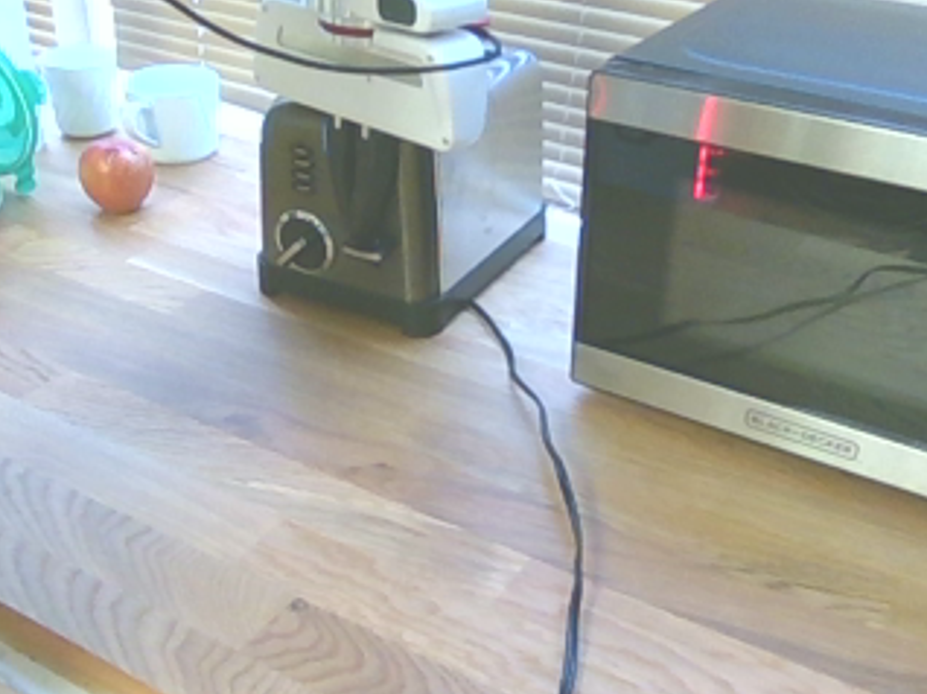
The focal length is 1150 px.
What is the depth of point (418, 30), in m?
0.736
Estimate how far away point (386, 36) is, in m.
0.750
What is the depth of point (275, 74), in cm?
84.8
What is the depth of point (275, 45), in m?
0.838
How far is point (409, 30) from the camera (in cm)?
73.8
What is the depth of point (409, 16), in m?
0.726
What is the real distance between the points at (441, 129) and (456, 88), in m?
0.034
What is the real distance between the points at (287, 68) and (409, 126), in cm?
12.2
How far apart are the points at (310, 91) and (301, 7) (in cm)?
5.9
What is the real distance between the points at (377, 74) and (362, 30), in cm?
3.1
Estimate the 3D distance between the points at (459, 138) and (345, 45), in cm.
11.3
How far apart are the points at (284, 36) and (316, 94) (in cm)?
5.0
